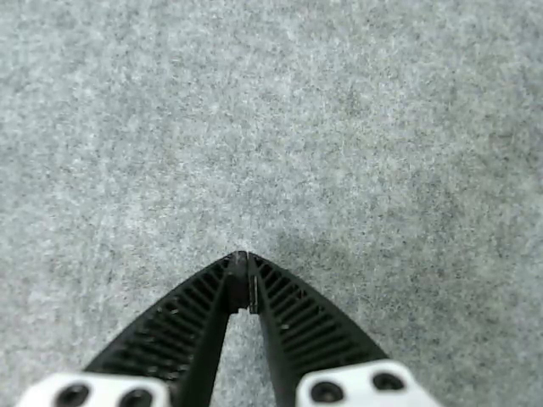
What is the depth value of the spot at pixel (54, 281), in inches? It's roughly 5.7 inches from the lens.
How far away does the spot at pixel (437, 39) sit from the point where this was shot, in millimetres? Estimated at 144 millimetres.
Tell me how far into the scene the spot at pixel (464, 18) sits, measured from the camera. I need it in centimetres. I'd estimate 14.4 centimetres.
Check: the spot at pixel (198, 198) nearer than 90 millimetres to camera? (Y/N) N.
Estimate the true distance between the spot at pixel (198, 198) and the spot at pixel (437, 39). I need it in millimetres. About 107 millimetres, straight-line.
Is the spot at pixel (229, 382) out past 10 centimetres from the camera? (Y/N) Y.
